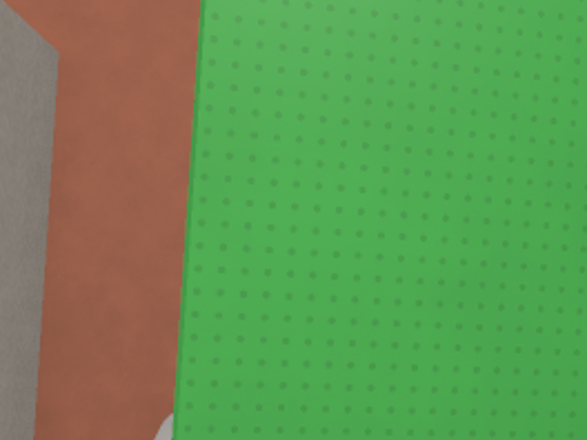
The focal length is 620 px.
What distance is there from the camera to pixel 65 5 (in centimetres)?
105.2

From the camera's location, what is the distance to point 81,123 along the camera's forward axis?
1.048 m

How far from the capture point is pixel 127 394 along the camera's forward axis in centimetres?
104.1

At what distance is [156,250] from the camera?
41.33 inches

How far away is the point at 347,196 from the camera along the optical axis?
0.768ft

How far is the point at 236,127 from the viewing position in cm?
23.2
